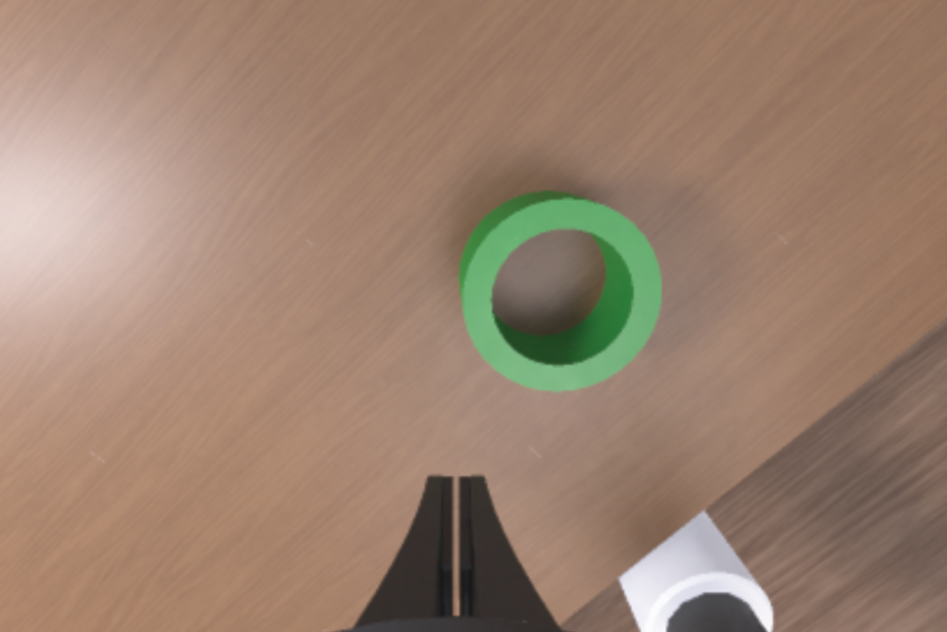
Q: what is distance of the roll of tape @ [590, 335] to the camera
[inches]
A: 12.6 inches
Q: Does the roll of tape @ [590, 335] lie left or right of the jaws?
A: right
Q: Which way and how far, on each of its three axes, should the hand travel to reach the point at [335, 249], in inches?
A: left: 2.9 inches, up: 0.0 inches, forward: 9.1 inches
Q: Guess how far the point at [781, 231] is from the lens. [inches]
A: 13.0 inches
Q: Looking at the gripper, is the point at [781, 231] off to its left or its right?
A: right
